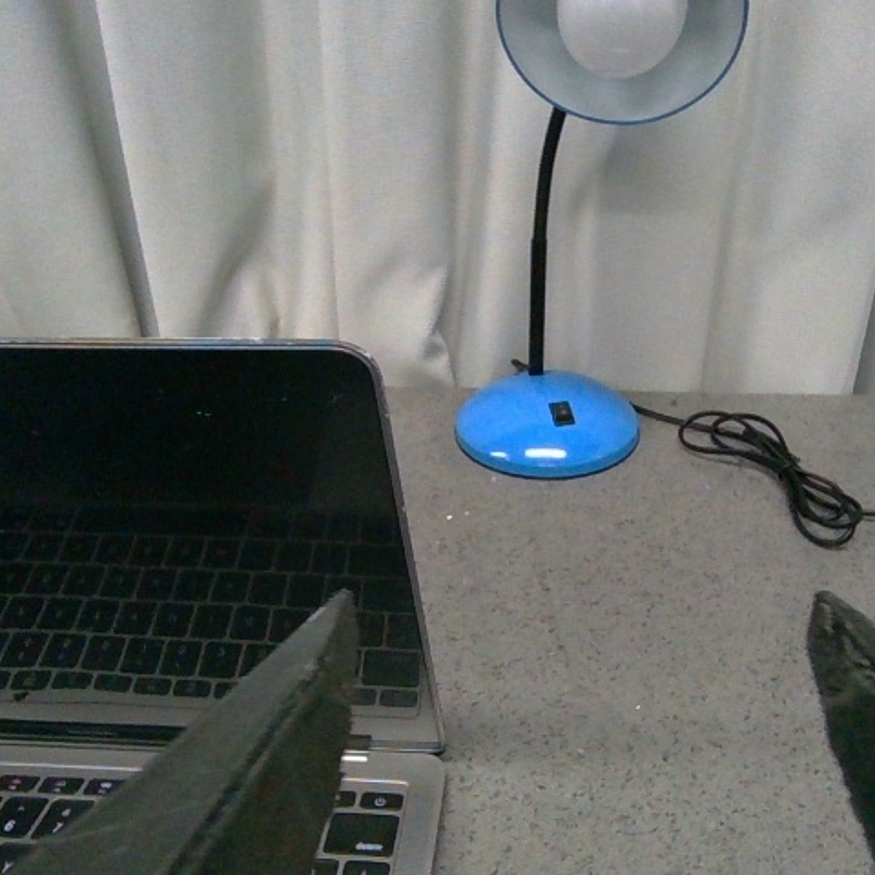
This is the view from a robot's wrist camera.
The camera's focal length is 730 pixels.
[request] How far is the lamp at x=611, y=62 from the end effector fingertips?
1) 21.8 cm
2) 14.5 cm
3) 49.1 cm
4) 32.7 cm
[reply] 4) 32.7 cm
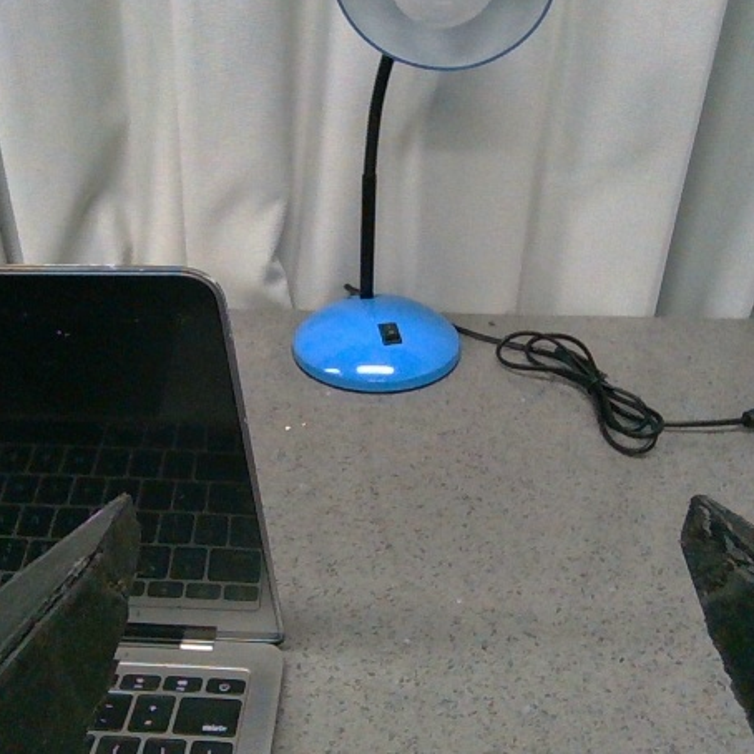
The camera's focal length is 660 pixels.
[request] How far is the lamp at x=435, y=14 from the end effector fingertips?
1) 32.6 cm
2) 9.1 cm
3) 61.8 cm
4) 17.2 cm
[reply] 1) 32.6 cm
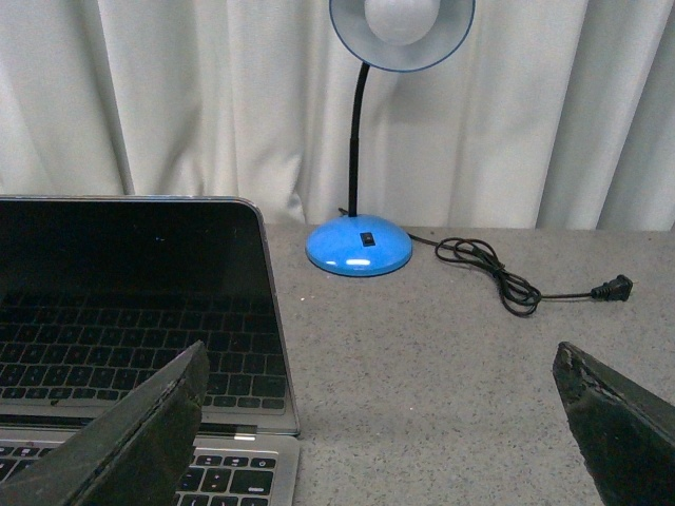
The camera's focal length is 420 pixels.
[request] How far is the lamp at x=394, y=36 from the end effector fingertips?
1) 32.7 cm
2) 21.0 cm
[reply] 1) 32.7 cm
